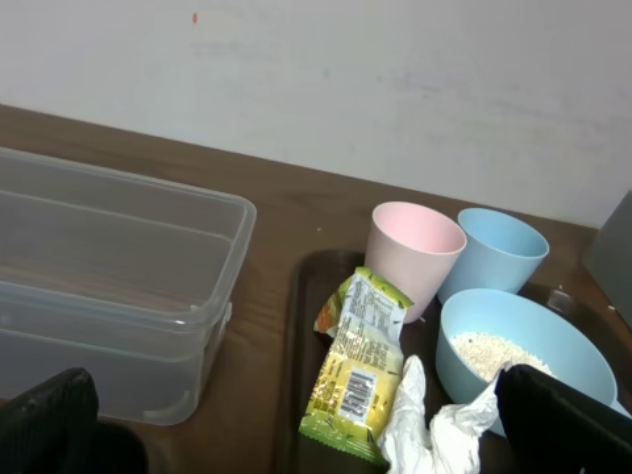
Operator check: the bowl at (490,311) left or right of TCP?
Right, no doubt.
how far till the fingertips are even with the dark brown serving tray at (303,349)
Use cm.
18.0 cm more.
how much to nudge the hand left or right for the dark brown serving tray
Use cm.
Around 0.3 cm to the right.
